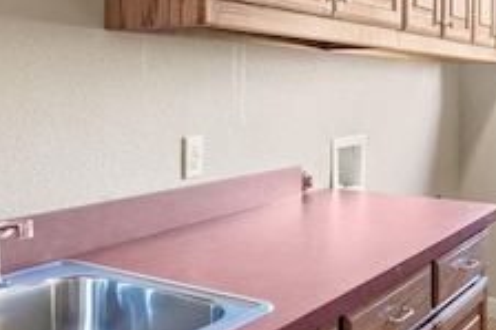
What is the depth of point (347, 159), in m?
2.621
